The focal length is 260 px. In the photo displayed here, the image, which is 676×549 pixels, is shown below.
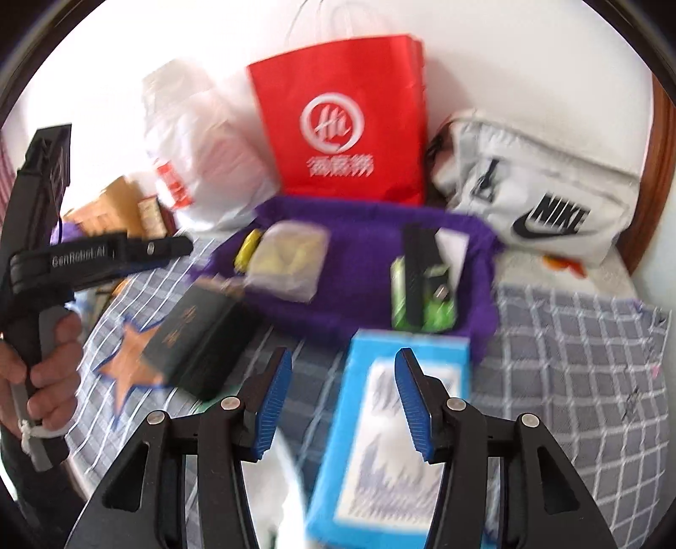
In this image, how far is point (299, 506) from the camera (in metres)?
0.129

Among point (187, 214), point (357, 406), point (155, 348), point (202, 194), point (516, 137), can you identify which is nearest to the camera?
point (357, 406)

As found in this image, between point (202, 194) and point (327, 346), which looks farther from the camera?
point (202, 194)

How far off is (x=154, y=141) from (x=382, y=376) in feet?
1.471

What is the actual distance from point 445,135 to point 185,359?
1.398 feet

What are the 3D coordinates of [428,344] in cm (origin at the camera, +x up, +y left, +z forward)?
(-4.2, -6.2, 17.9)

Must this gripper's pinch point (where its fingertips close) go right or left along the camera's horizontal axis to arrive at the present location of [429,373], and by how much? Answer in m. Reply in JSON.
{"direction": "right", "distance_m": 0.058}

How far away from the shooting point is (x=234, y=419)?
0.067m

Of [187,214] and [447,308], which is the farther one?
[187,214]

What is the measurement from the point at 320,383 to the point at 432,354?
11.0 centimetres

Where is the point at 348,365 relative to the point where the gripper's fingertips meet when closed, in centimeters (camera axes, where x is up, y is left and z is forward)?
(-1.9, -0.3, 5.2)

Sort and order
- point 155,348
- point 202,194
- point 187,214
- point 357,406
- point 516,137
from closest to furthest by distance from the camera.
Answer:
1. point 357,406
2. point 155,348
3. point 516,137
4. point 202,194
5. point 187,214

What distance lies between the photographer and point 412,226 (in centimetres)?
28.1

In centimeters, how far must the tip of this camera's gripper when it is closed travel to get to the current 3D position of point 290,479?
11.0

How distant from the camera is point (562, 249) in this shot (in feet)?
0.881

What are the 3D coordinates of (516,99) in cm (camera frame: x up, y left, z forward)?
(29.8, -27.5, 26.2)

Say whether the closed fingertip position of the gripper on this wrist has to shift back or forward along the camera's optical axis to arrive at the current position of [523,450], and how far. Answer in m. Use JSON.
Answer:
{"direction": "back", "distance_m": 0.080}

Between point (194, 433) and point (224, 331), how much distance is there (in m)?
0.181

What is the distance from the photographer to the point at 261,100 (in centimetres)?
29.1

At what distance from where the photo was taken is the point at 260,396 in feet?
0.258

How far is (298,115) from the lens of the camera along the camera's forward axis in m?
0.296

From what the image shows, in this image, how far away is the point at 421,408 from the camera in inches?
2.98

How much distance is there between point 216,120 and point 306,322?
0.340 meters

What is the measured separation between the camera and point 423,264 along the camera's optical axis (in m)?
0.240

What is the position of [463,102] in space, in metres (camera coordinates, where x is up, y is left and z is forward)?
(0.294, -0.192, 0.304)

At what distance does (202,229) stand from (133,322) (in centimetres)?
22.0

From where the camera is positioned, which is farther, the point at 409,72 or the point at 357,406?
the point at 409,72
